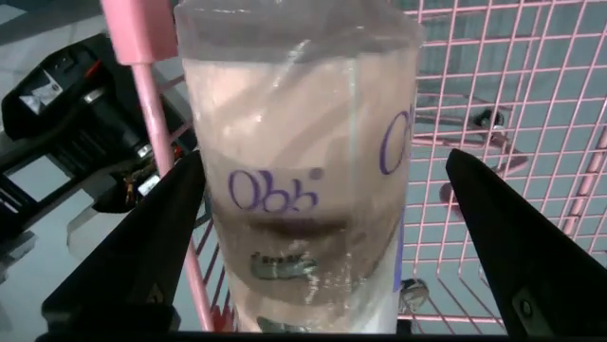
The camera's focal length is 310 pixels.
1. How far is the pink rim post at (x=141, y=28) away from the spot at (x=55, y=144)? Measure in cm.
66.7
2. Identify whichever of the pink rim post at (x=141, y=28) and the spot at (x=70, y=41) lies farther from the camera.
spot at (x=70, y=41)
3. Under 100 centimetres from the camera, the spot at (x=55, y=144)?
Yep
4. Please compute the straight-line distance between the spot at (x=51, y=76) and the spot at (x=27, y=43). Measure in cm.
7.5
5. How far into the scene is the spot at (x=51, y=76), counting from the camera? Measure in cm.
63.0
